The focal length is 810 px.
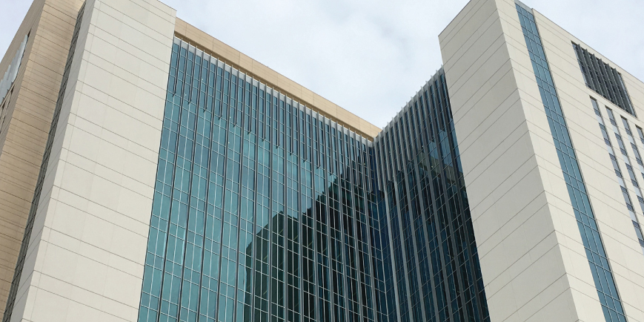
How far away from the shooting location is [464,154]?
238 ft

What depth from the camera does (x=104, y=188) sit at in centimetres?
6236

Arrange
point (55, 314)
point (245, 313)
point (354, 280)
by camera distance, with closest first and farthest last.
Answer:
1. point (55, 314)
2. point (245, 313)
3. point (354, 280)

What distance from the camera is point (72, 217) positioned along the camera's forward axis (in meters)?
59.3

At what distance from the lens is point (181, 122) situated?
2969 inches

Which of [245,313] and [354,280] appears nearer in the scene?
[245,313]

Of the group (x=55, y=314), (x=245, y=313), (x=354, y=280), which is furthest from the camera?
(x=354, y=280)

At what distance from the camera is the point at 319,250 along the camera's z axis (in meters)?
79.0

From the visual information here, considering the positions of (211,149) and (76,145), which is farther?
(211,149)

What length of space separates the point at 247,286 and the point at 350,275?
44.9ft

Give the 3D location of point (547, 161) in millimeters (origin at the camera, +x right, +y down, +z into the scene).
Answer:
(17995, 30, 64208)

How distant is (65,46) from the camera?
7748cm

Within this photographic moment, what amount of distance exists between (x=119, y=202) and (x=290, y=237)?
64.4 ft

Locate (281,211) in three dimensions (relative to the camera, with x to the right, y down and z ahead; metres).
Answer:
(-3.89, 4.94, 78.44)

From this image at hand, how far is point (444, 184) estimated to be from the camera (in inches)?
2995

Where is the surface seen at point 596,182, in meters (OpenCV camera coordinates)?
(22.96, 1.83, 67.24)

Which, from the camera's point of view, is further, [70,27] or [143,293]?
[70,27]

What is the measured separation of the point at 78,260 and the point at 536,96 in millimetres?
39995

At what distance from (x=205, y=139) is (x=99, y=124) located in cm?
1283

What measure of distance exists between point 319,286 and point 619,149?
101 ft

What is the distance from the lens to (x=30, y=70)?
7353 centimetres

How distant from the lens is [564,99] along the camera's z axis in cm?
7260

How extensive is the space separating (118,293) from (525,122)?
3476cm
